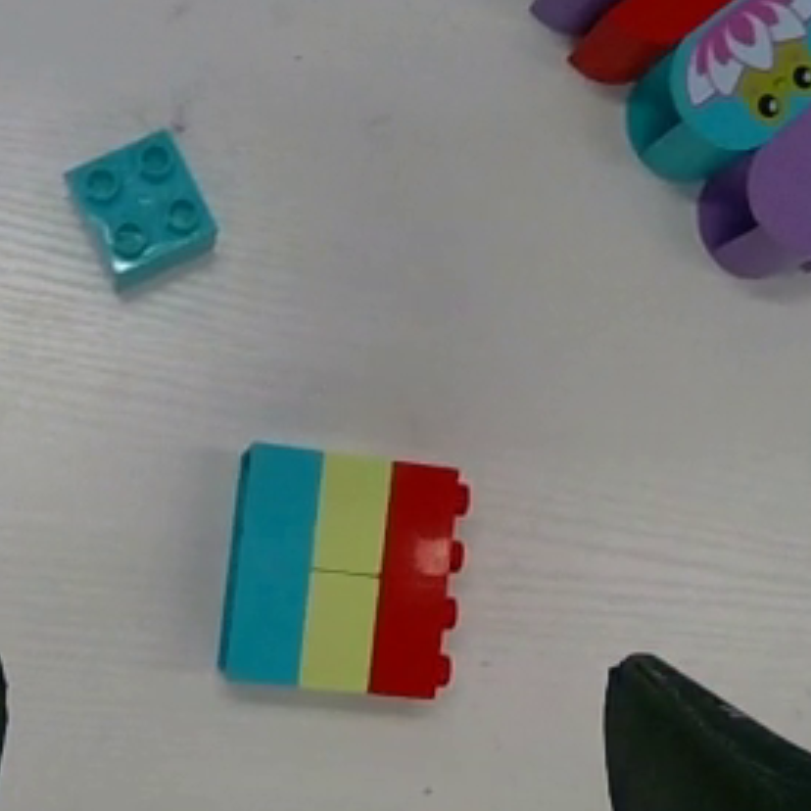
Should I advise someone starting from the small teal brick at (139, 207) to search to the left in the image for the striped block at (345, 574)?

No.

An arm moving in from the image's left side grabs the first object it reaches horizontally. Which is it, the small teal brick at (139, 207) or the striped block at (345, 574)?

The small teal brick.

